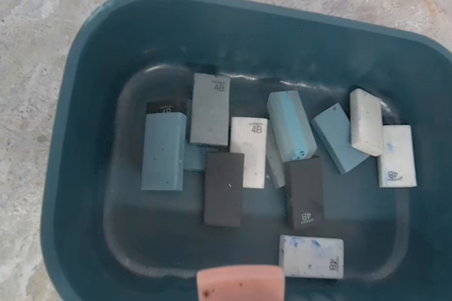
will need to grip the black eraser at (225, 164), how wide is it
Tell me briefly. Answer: Just about 2.4 cm.
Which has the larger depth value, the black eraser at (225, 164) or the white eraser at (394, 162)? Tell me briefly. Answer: That would be the white eraser.
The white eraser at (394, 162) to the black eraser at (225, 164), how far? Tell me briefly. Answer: ~13.0 cm
